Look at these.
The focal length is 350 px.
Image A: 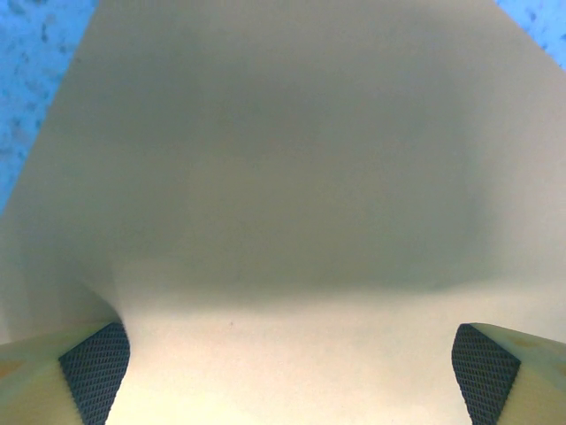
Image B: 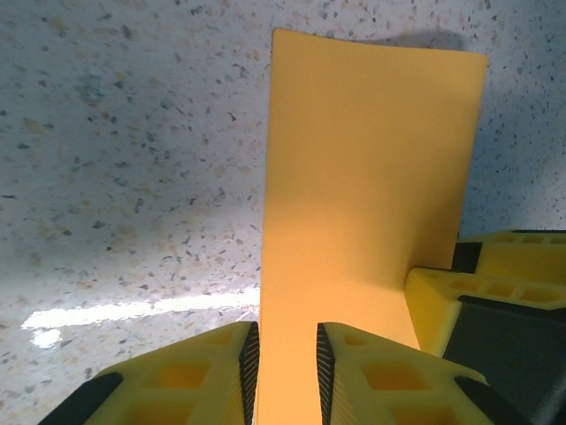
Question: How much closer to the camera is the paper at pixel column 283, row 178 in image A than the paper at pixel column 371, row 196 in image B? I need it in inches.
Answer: 2.3in

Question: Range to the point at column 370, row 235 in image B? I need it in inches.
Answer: 6.0in

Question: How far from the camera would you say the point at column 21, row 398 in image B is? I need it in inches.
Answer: 4.4in

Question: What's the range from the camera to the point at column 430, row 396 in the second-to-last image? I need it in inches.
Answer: 4.9in

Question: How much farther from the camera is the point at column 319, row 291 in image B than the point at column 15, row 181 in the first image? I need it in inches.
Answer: 2.9in

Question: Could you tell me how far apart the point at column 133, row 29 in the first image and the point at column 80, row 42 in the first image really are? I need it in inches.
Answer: 0.5in

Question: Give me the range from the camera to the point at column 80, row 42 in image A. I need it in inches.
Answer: 2.8in

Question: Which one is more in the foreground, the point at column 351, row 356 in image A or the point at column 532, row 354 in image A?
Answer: the point at column 532, row 354 in image A

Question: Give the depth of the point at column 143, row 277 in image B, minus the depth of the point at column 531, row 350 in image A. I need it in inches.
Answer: 1.9in

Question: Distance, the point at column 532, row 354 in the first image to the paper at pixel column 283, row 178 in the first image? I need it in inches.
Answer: 2.6in

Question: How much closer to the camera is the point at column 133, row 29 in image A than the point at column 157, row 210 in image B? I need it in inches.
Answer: 1.7in

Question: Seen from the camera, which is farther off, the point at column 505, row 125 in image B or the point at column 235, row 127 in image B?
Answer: the point at column 505, row 125 in image B

